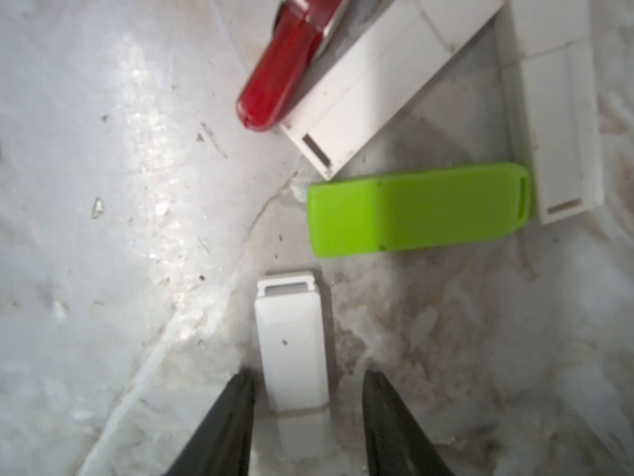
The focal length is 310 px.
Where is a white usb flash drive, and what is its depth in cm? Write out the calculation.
Location: (294, 345)
Edges: (262, 369), (326, 361)
Size in pixels = sqrt((326 - 262)^2 + (369 - 361)^2) = 64 px
True size ≈ 1.9 cm
Depth = focal length * true size / size in pixels = 310 * 1.9 / 64 = 9.2 cm
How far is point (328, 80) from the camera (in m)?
0.070
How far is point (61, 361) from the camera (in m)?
0.091
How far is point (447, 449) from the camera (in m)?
0.106
